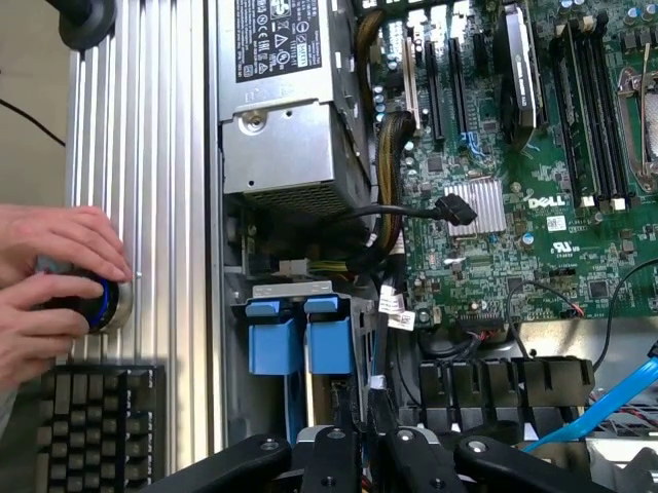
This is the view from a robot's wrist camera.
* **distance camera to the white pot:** White pot not found.
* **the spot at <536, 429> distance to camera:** 23.3 centimetres.
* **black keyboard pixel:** <92, 422>
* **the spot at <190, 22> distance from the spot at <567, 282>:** 46.6 centimetres.
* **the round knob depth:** 39.6 centimetres.
